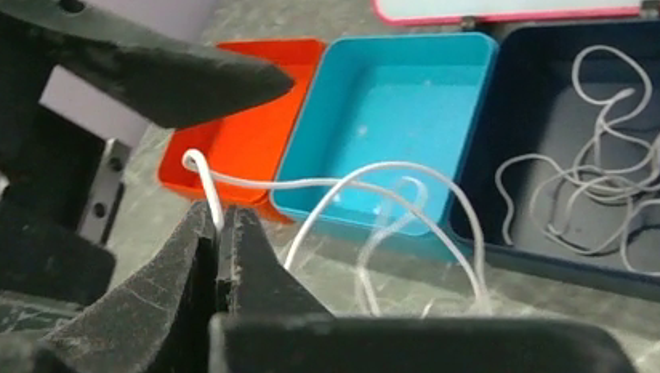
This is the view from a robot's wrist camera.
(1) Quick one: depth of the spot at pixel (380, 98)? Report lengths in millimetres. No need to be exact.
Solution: ~697 millimeters
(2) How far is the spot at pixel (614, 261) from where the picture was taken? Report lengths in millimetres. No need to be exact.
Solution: ~510 millimeters
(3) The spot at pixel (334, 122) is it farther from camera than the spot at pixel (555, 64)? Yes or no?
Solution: yes
